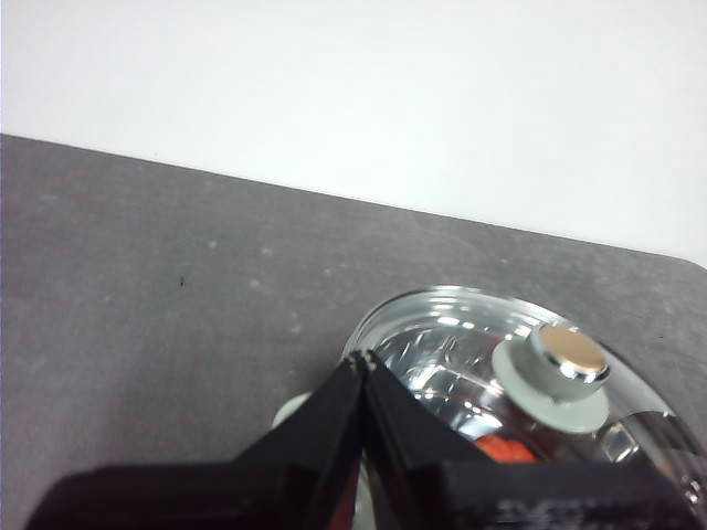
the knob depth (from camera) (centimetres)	27
